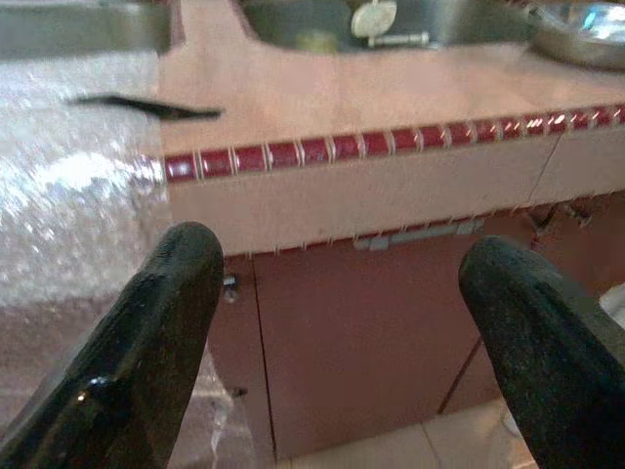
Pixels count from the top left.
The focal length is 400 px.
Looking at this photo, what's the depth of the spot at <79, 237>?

21.4 centimeters

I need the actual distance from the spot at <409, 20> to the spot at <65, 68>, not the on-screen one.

57.9 centimeters

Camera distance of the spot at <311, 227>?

27.2 centimeters

